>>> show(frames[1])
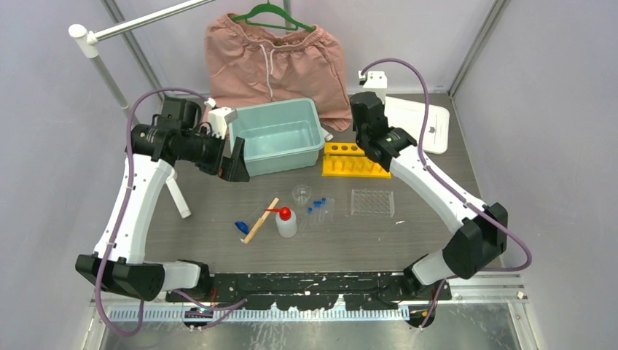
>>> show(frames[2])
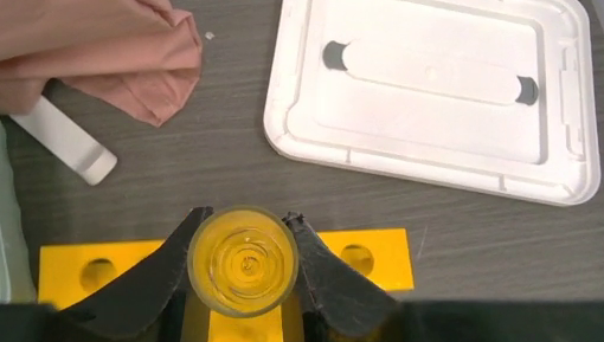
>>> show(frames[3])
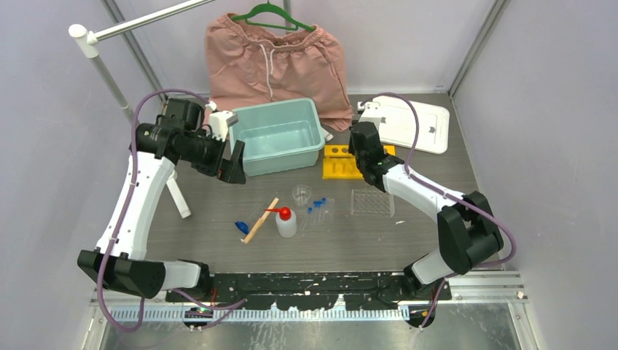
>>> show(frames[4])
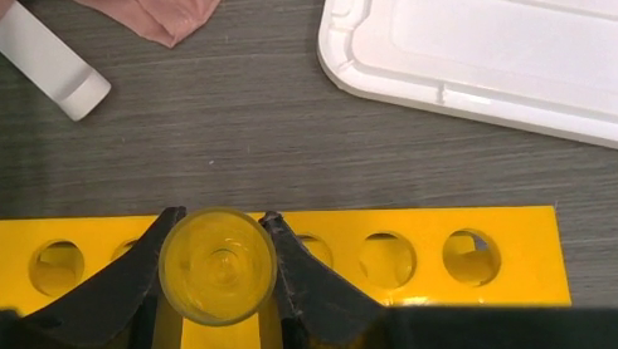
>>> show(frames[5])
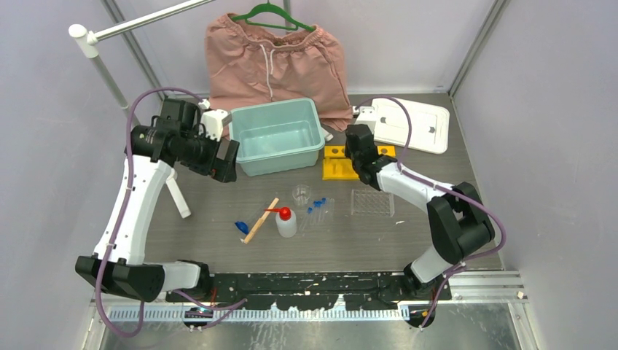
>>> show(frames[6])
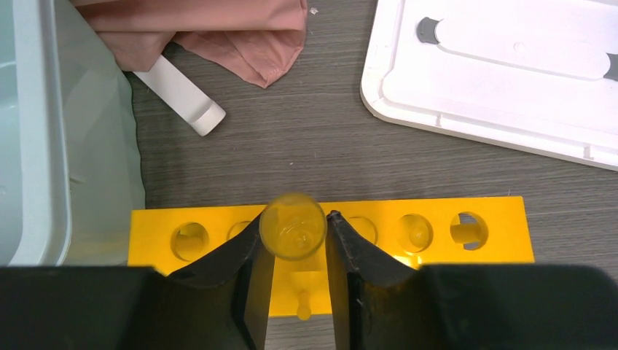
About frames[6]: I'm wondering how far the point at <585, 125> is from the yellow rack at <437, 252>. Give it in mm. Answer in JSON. {"value_mm": 234}
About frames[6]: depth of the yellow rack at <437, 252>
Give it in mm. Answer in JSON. {"value_mm": 175}
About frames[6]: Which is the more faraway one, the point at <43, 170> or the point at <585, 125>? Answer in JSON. {"value": "point at <585, 125>"}
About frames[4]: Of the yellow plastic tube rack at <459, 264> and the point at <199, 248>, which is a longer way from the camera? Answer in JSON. {"value": "yellow plastic tube rack at <459, 264>"}
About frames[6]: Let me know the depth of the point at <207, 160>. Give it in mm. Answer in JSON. {"value_mm": 281}
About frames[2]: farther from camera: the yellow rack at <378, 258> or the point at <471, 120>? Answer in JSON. {"value": "point at <471, 120>"}
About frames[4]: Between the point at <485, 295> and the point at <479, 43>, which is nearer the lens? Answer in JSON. {"value": "point at <485, 295>"}
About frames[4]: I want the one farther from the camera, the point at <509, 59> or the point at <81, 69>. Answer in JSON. {"value": "point at <509, 59>"}
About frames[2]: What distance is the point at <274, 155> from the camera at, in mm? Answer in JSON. {"value_mm": 435}
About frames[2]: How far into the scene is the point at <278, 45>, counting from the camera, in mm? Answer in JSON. {"value_mm": 456}
